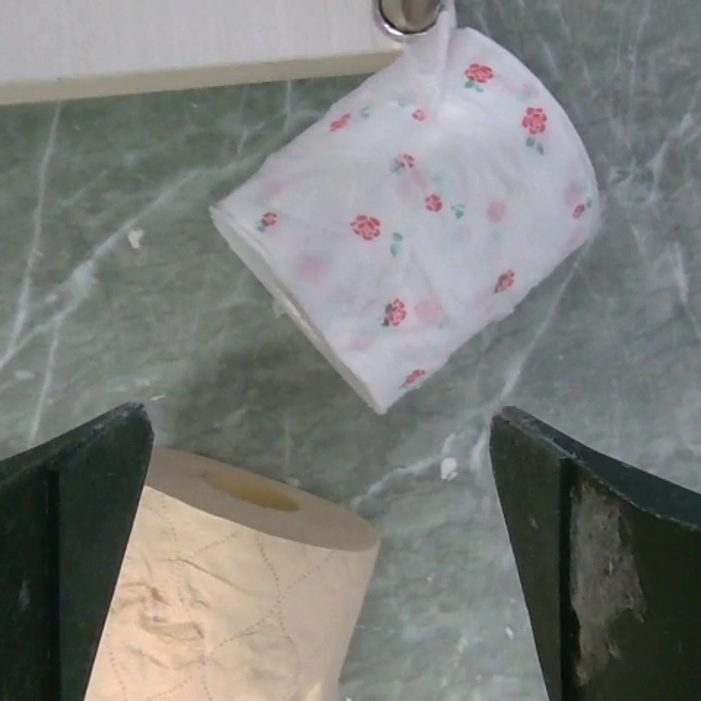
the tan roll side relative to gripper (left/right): Left
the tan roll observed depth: 7 inches
